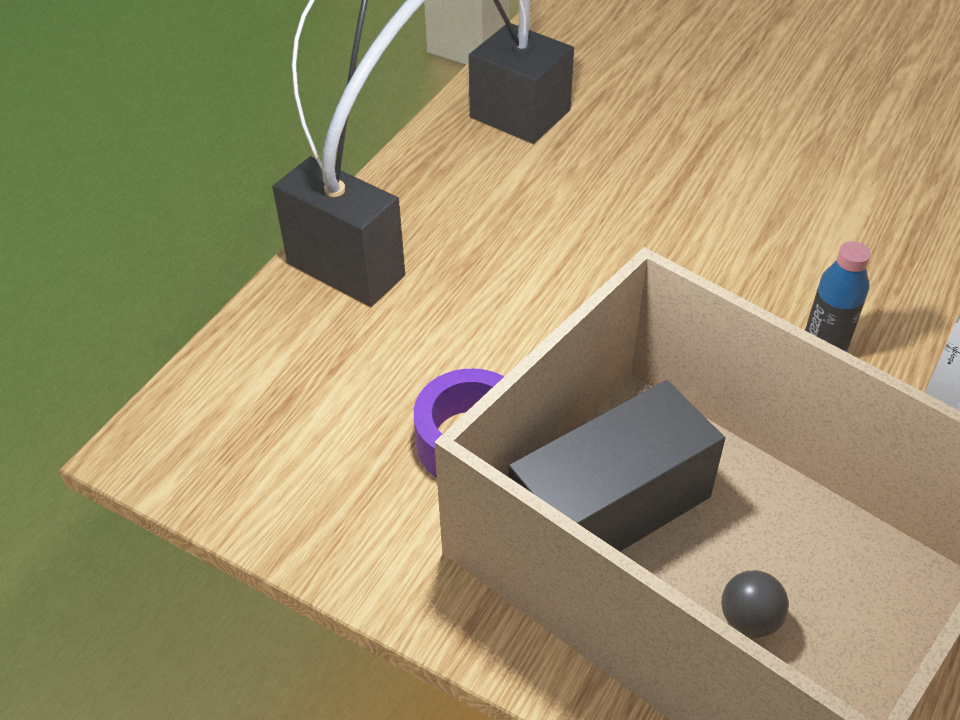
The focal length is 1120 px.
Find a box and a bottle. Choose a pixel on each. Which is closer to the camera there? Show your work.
Box: at (628, 467), depth ≈ 97.9 cm
Bottle: at (841, 296), depth ≈ 111.3 cm
Compare the depths: 97.9 < 111.3
Closer to the camera: box
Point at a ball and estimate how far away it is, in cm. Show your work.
Position in the image: (755, 603)
Opposite edges: (724, 588), (785, 618)
Apparent size = √((785 - 724)² + (618 - 588)²) = 68 px
Physical size ≈ 5.5 cm
Depth = focal length × physical size / apparent size = 1120 × 5.5 / 68 = 90.6 cm
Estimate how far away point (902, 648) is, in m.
0.965
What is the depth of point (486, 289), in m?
1.265
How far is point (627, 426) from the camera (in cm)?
100.9
